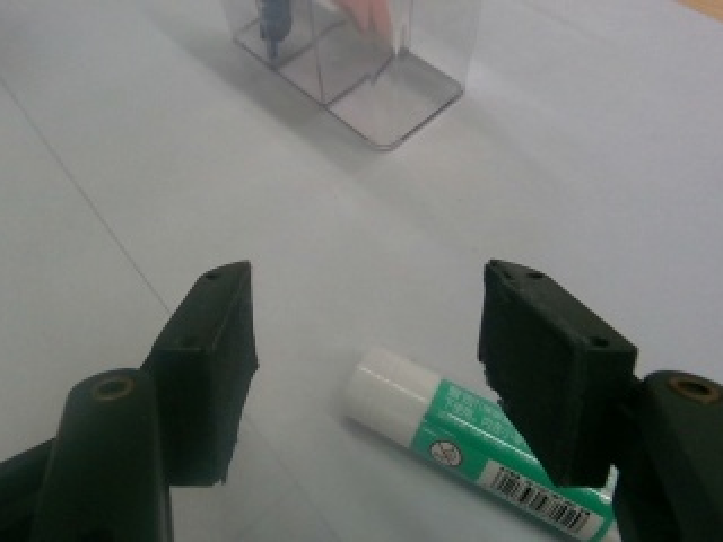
Q1. Guess how far the surface at <218, 509> is from the lens. (Unit: cm)
A1. 16.2

Q2. Distance of the surface at <211, 355> from the lens (cm)?
A2. 7.1

Q3. The surface at <446, 306> nearer to the lens than the surface at <367, 479>? Return a boolean.
A3. False

Q4. Distance of the surface at <179, 84> from the lens (cm)?
A4. 25.7

